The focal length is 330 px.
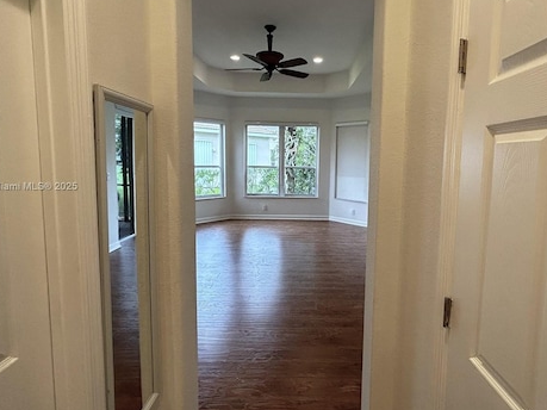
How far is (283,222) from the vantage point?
298 inches

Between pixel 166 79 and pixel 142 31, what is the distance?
19 centimetres

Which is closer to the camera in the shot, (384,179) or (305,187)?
(384,179)

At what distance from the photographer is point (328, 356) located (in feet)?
8.26

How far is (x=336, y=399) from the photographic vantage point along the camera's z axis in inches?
82.6

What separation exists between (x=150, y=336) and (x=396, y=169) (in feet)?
4.14

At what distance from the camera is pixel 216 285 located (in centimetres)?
393

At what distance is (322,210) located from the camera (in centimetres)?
771

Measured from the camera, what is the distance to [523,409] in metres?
0.67

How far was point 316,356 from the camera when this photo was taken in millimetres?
2524

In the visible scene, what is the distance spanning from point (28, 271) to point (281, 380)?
1.83 metres

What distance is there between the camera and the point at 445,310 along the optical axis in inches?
39.1

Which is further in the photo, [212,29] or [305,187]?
[305,187]

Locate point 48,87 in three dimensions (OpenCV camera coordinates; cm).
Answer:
(-60, -32, 92)

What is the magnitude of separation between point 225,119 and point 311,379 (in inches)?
243

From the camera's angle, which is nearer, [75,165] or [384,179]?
[75,165]

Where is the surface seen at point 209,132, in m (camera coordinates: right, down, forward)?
(-1.39, -1.62, 7.33)

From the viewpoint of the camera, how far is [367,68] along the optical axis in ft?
15.8

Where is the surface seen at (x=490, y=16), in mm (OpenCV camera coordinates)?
(560, -487, 757)

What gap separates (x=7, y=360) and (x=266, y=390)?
5.40 ft

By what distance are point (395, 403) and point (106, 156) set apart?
157 cm

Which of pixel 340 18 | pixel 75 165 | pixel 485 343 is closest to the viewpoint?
pixel 485 343

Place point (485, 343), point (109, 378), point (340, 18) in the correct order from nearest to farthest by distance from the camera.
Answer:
point (485, 343) < point (109, 378) < point (340, 18)
